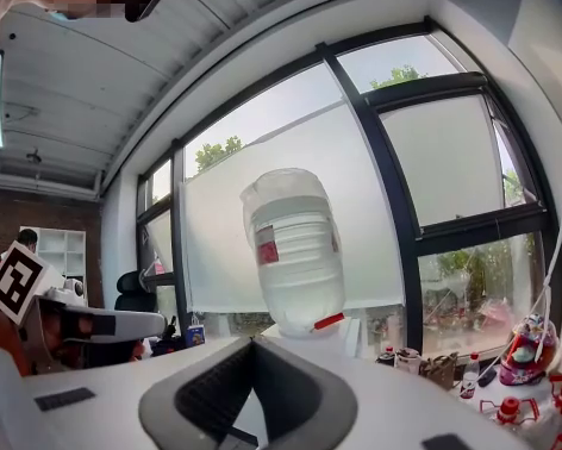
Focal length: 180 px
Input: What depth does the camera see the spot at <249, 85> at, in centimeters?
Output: 137.5 cm.
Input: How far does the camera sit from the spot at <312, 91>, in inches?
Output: 46.5 in.
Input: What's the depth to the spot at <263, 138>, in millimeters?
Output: 1282 mm.
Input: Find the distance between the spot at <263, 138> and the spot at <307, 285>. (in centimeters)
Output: 117.1 cm.
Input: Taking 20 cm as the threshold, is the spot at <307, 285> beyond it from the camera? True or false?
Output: True.
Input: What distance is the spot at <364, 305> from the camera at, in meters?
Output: 0.857 m.
